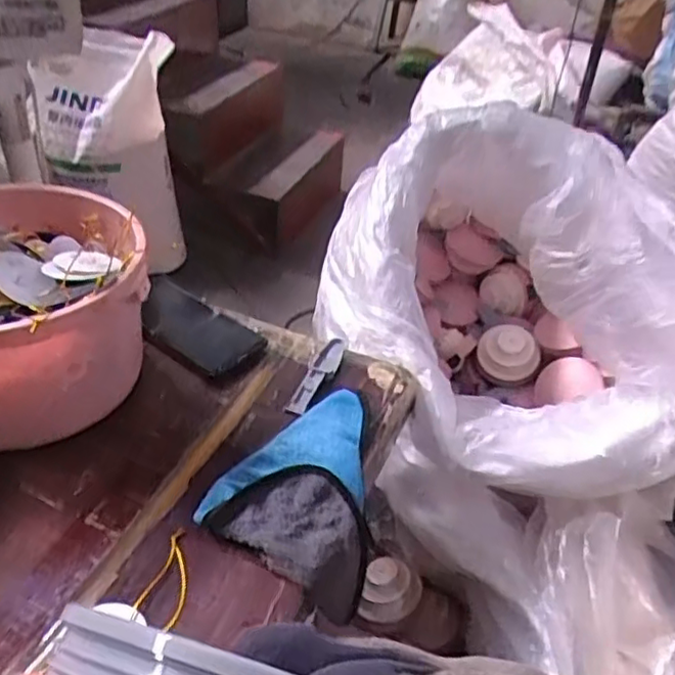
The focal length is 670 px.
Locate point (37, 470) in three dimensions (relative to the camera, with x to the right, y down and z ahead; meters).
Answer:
(-0.235, 0.105, 0.526)

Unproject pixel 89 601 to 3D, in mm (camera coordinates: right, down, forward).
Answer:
(-163, 174, 441)

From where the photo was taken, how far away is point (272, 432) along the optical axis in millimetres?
594

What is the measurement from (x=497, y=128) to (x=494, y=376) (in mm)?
314

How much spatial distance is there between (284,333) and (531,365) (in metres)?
0.368

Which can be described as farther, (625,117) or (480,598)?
(625,117)

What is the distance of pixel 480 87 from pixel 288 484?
2.164 m

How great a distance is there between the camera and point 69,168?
1.680 m

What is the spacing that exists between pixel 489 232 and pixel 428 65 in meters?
1.988

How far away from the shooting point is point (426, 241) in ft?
3.129

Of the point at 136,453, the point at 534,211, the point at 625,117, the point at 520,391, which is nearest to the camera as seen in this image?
the point at 136,453

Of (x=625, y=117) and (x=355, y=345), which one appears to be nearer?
(x=355, y=345)

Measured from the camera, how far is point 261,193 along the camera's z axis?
1.916 m

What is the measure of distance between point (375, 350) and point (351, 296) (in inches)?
3.34

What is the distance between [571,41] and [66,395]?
216.2 cm

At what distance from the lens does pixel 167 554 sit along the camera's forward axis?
0.477m

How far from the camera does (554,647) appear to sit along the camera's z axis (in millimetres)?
585

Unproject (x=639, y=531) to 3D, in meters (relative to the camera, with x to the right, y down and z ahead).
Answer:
(0.293, 0.188, 0.649)

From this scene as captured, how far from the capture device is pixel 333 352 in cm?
67.3

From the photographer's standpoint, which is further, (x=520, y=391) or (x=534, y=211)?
(x=520, y=391)

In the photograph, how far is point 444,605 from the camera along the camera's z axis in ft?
2.561

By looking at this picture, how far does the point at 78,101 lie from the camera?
168.4 centimetres

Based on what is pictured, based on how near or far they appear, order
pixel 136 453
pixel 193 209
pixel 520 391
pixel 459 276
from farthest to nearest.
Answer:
pixel 193 209
pixel 459 276
pixel 520 391
pixel 136 453
